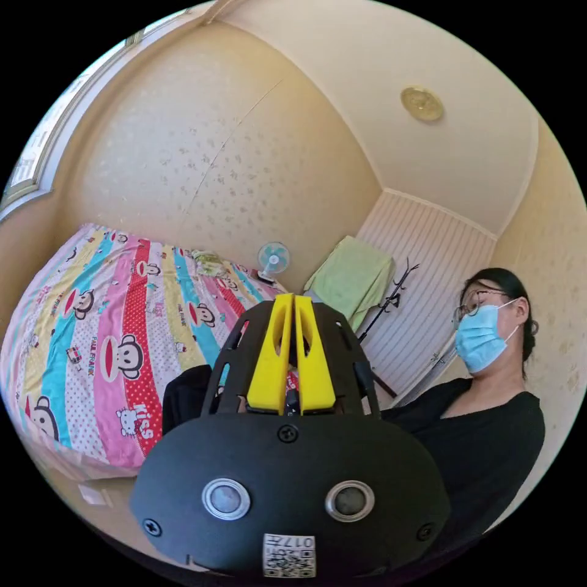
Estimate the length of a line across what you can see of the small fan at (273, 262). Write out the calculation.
Physical span ≈ 32.6 cm
Opposite edges: (258, 262), (288, 262)
Span in the image = 288 − 258 = 30 px
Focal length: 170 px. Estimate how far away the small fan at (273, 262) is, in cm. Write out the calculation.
Distance = focal length × physical span / span in the image = 170 × 32.6 / 30 = 184.7 cm
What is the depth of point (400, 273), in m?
2.24
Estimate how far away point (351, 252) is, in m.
2.43
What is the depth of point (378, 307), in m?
2.35
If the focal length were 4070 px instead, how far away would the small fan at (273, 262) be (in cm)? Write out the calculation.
Distance = focal length × physical span / span in the image = 4070 × 32.6 / 30 = 4422.7 cm
